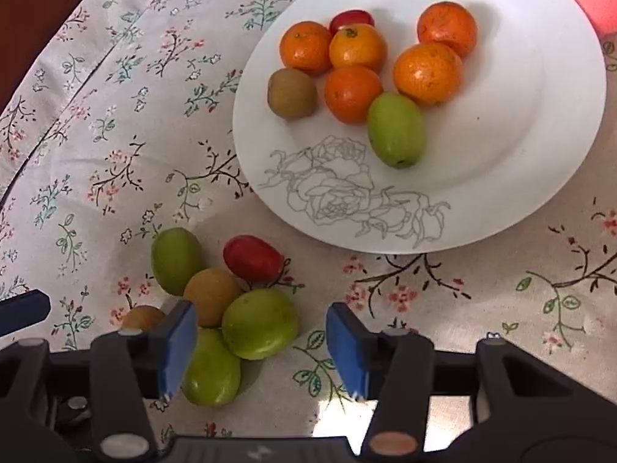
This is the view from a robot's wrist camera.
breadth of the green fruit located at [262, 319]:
3.2 cm
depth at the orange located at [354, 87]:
20.8 cm
